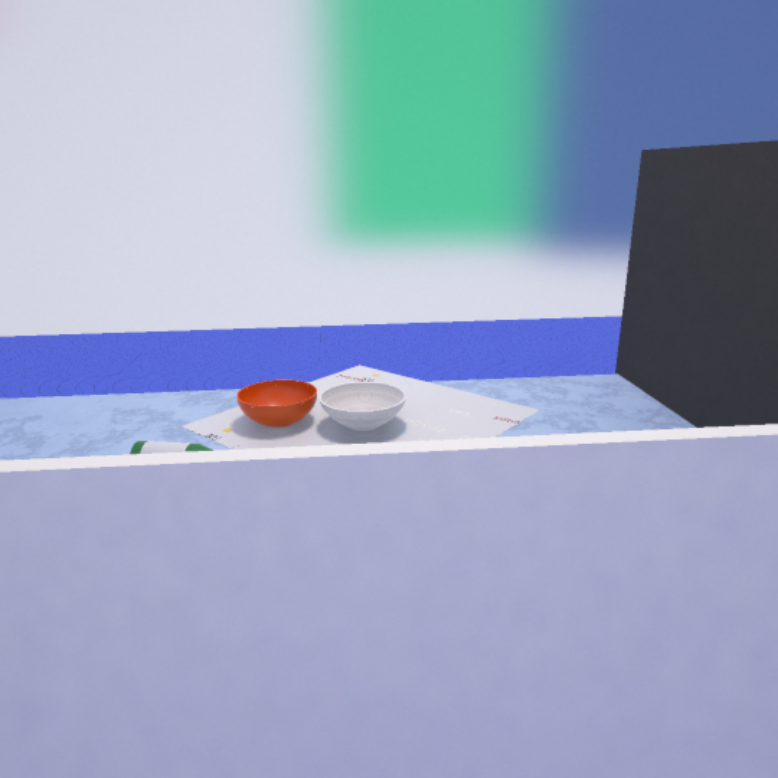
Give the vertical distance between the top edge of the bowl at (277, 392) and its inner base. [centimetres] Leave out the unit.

5.0

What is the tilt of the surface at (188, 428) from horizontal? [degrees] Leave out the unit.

1

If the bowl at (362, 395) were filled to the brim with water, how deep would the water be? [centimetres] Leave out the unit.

4.4

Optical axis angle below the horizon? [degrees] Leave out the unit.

19

